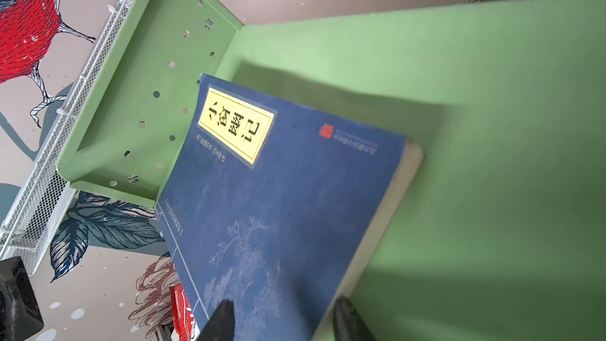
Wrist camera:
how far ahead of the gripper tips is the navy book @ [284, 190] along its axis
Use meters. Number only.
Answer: 0.046
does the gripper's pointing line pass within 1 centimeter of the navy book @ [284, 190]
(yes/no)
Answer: no
